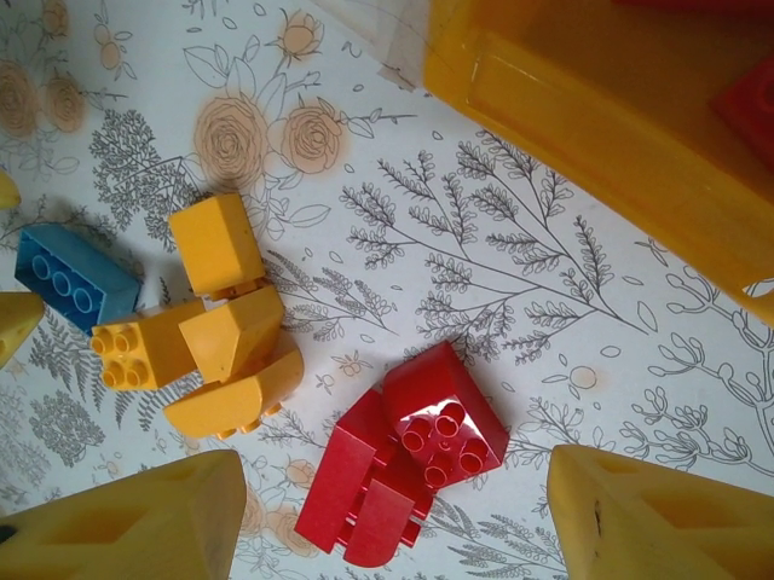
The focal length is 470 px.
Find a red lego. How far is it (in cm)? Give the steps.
Pixel: (448, 425)
Edge pixels: (408, 361), (477, 473)
Apparent size = √((477 − 408)² + (473 − 361)²) = 132 px
Actual size ≈ 4.9 cm
Distance from the camera = focal length × actual size ÷ apparent size = 470 × 4.9 ÷ 132 = 17.4 cm
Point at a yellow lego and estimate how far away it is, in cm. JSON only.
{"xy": [143, 349], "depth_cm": 20.3}
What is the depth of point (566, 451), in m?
0.086
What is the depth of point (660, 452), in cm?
16.7
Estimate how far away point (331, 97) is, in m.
0.182
